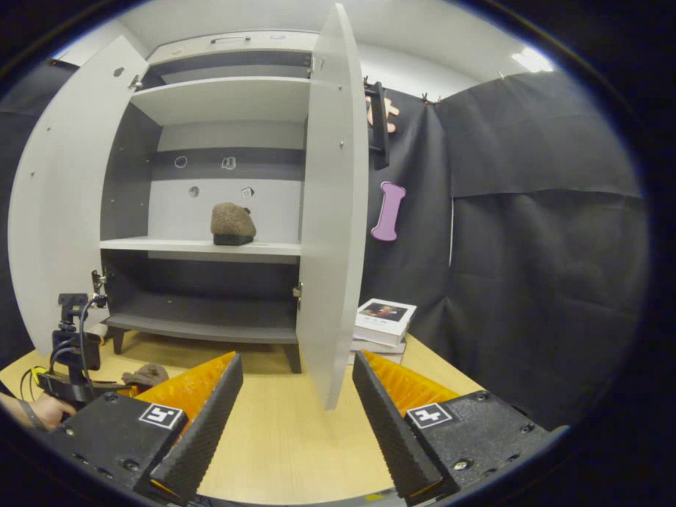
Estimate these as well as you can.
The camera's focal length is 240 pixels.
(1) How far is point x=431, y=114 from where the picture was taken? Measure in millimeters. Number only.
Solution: 1069
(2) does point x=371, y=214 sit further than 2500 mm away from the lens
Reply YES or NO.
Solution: NO.
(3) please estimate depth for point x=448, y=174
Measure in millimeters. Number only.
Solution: 1080
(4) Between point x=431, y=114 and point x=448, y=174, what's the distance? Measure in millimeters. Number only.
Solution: 445
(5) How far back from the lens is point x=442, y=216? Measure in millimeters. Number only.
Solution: 1097
